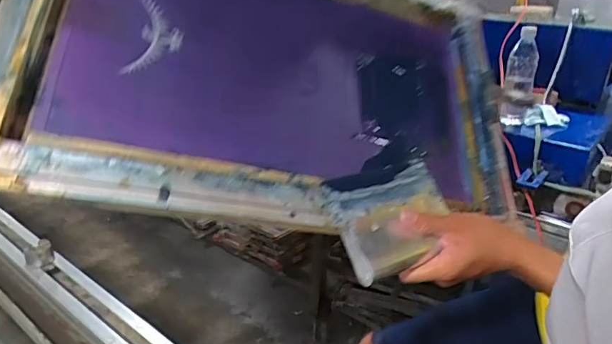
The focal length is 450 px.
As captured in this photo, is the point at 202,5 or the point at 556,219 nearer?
the point at 202,5

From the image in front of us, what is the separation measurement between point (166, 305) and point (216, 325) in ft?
0.659

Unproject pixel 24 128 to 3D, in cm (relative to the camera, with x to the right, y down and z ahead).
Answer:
(-24.2, -3.7, 39.2)

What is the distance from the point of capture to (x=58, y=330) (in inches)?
22.66

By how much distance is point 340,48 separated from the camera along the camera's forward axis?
525 millimetres

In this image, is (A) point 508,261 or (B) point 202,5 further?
(B) point 202,5

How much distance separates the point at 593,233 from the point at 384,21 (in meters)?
0.438

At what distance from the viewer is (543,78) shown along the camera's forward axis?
0.973 meters

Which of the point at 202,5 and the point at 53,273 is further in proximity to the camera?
the point at 53,273

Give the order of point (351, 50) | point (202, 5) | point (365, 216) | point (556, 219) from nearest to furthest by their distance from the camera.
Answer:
point (365, 216)
point (202, 5)
point (351, 50)
point (556, 219)

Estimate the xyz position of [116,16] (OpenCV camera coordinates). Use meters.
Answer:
(-0.193, -0.159, 0.461)

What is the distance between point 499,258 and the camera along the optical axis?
0.432m

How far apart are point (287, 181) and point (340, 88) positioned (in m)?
0.163

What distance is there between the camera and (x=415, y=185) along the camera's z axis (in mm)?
475

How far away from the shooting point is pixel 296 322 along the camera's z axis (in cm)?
157.2

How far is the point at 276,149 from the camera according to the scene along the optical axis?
0.617 metres

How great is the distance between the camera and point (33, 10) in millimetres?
425

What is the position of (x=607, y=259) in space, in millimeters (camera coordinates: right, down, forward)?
(145, 42, 214)

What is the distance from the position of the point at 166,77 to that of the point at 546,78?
0.838 meters

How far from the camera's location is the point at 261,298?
1677 millimetres

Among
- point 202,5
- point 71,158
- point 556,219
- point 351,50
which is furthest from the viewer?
point 556,219

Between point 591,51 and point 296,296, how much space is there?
1203 mm

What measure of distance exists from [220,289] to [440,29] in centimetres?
138.2
